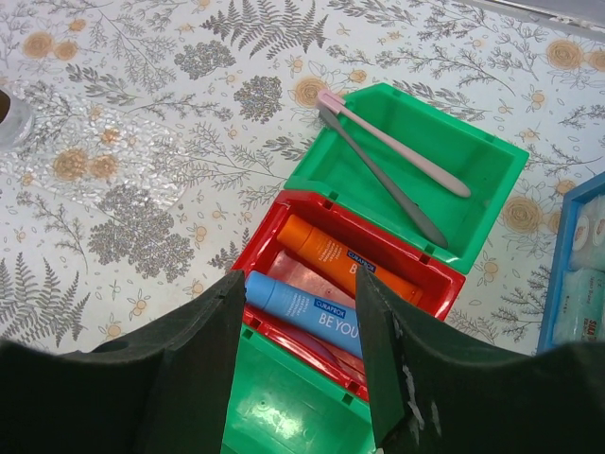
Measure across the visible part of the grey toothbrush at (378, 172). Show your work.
Actual size ~ 18.5 cm
Edge pixels: (319, 105), (445, 248)
Size in the image = sqrt((445 - 319)**2 + (248 - 105)**2) = 191 px
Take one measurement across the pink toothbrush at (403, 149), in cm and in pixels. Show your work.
Actual size ~ 18.0 cm
Edge pixels: (319, 94), (470, 193)
Size in the image = sqrt((470 - 319)**2 + (193 - 94)**2) = 181 px
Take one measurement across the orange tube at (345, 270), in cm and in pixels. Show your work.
Actual size ~ 3.2 cm
Edge pixels: (338, 283), (356, 253)
Size in the image = sqrt((356 - 338)**2 + (283 - 253)**2) = 35 px
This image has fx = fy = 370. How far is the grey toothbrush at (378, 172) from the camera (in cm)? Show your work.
Distance from the camera = focal length * actual size / size in the image = 370 * 18.5 / 191 = 35.8 cm
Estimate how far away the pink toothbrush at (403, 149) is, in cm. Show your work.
Distance from the camera = focal length * actual size / size in the image = 370 * 18.0 / 181 = 36.8 cm
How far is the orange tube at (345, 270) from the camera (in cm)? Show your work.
Distance from the camera = focal length * actual size / size in the image = 370 * 3.2 / 35 = 33.8 cm
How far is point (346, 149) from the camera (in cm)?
40.0
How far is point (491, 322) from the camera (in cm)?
35.2
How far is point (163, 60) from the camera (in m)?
0.451
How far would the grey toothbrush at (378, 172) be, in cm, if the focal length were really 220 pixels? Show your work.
Distance from the camera = focal length * actual size / size in the image = 220 * 18.5 / 191 = 21.3 cm
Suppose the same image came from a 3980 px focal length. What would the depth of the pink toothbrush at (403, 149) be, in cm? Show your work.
Distance from the camera = focal length * actual size / size in the image = 3980 * 18.0 / 181 = 395.8 cm
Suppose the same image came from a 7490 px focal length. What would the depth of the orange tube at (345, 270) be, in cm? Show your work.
Distance from the camera = focal length * actual size / size in the image = 7490 * 3.2 / 35 = 684.8 cm
